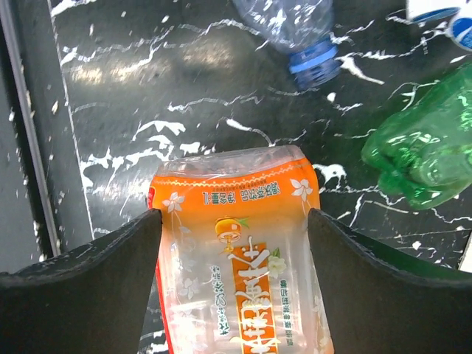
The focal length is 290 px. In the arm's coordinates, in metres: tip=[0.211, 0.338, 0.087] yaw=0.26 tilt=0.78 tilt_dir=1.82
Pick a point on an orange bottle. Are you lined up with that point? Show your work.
Orange bottle: at (236, 259)
Going straight down, the gripper lands at: (235, 217)
Error right in the picture: about 0.000 m
Error up in the picture: about -0.019 m
Picture right, in the arm's axes = (cos(yaw), sin(yaw)) = (cos(0.26), sin(0.26)) = (0.966, 0.257)
Picture up, in the arm's axes = (-sin(yaw), cos(yaw)) = (-0.257, 0.966)
Move = error right * picture right + error up * picture up = 0.000 * (0.966, 0.257) + (-0.019) * (-0.257, 0.966) = (0.005, -0.018) m
New position = tip + move = (0.211, 0.338) + (0.005, -0.018) = (0.216, 0.320) m
Distance to move = sqrt(0.005^2 + (-0.018)^2) = 0.019 m
Lined up (within 0.02 m)? 0.019 < 0.02, so yes
